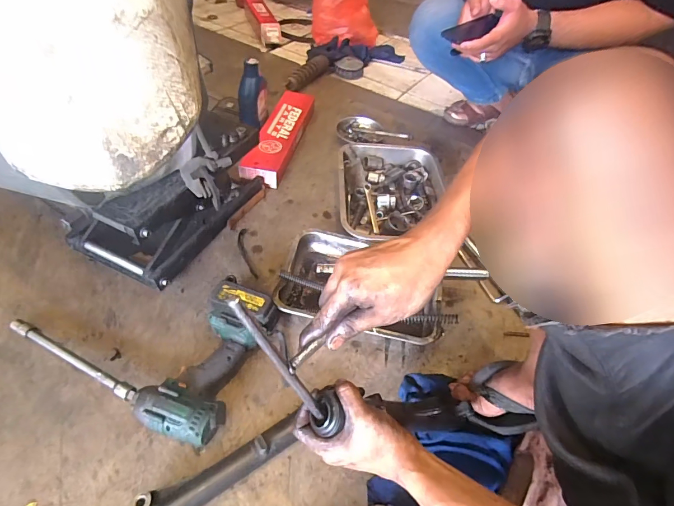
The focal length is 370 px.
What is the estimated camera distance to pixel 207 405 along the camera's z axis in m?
0.533

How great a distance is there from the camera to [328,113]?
129.7 cm

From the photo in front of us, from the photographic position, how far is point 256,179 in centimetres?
95.4

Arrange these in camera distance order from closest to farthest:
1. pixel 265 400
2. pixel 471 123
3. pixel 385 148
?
pixel 265 400
pixel 385 148
pixel 471 123

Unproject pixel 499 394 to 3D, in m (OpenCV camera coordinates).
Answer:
(0.242, 0.211, 0.543)

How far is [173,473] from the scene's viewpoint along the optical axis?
52.4 centimetres

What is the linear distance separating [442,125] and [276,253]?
802 mm

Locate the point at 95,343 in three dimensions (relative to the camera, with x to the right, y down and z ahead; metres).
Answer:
(-0.426, 0.160, 0.648)

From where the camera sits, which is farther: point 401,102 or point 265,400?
point 401,102

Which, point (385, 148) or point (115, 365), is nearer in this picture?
point (115, 365)

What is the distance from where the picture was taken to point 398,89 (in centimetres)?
149.1

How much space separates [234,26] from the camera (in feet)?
6.662

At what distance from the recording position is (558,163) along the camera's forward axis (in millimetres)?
240

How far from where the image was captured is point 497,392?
0.545 metres

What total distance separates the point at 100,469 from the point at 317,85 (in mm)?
1330

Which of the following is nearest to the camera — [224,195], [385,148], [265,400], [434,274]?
[434,274]

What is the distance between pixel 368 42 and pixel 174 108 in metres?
1.876

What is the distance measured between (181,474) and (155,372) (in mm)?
175

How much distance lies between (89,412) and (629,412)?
0.696m

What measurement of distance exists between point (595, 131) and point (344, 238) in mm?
596

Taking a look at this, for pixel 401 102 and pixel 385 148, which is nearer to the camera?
pixel 385 148

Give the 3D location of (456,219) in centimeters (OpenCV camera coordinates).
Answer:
(10.3, -2.8, 31.8)

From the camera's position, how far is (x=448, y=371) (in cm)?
66.0
